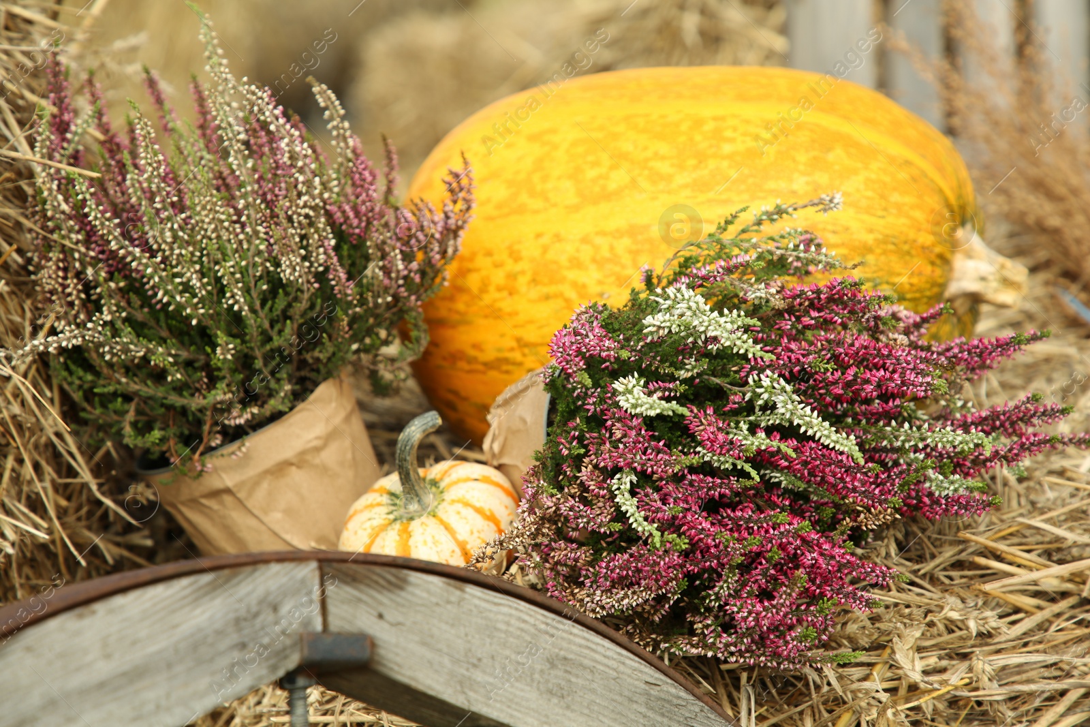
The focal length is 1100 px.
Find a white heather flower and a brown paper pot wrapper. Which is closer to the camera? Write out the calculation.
White heather flower: at (700, 321), depth ≈ 49.5 cm
Brown paper pot wrapper: at (278, 481), depth ≈ 60.9 cm
Comparison: 49.5 < 60.9
Answer: white heather flower
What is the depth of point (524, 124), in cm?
70.1
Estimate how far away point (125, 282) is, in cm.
57.1
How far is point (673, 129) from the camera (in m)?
0.663
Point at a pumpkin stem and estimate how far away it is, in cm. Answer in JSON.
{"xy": [409, 465], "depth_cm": 57.9}
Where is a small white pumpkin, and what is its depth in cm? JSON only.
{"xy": [430, 507], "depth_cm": 59.2}
